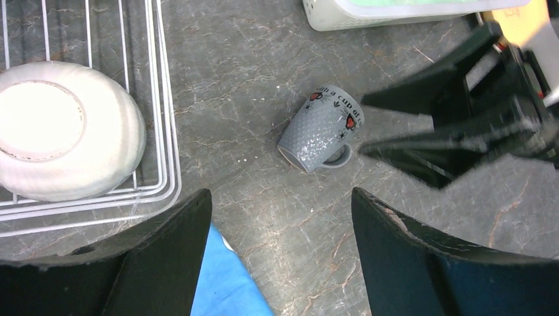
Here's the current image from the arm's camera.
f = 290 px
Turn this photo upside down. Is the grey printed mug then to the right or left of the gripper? Left
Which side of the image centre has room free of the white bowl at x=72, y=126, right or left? Right
